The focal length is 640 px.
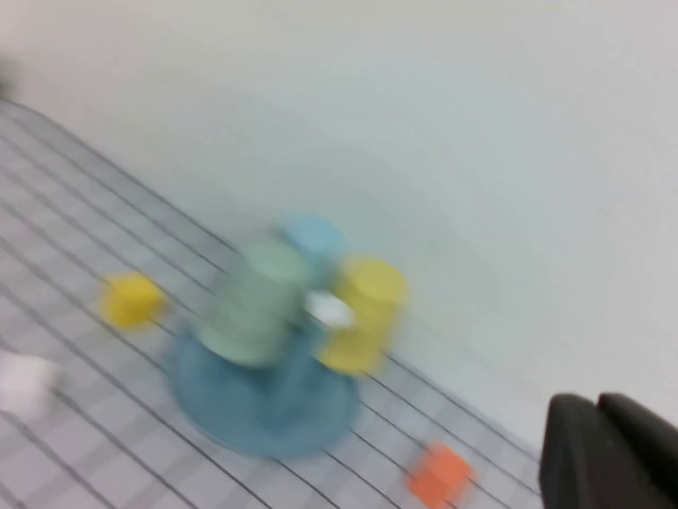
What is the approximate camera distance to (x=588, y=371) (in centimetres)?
52.3

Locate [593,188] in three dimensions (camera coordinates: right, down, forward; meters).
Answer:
(0.190, -0.053, 0.466)

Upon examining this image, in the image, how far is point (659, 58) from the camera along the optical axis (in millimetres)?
418

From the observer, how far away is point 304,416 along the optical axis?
496mm

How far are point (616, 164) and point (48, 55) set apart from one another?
0.552 metres

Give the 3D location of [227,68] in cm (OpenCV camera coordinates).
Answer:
(-9.1, -17.2, 57.1)

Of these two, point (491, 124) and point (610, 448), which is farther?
point (491, 124)

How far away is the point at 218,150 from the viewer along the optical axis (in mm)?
607

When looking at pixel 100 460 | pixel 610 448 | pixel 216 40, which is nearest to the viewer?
pixel 610 448

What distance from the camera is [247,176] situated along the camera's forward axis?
23.73 inches

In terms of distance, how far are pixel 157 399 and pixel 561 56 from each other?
371mm

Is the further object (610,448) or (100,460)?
(100,460)

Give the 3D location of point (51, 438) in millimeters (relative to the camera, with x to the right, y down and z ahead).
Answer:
(-177, 112, 410)

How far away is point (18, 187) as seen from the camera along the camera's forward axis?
0.582 m

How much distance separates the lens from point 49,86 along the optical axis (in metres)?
0.677

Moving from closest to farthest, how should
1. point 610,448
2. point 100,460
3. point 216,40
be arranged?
point 610,448 < point 100,460 < point 216,40

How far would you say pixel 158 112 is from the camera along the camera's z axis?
0.624 m

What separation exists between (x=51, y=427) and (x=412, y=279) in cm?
30.6

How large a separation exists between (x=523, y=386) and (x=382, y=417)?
0.419 feet

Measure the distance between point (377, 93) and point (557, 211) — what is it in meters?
0.168

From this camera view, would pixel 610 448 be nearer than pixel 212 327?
Yes

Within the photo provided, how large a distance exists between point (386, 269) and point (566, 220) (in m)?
0.140

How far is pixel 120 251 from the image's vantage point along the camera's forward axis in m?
0.570
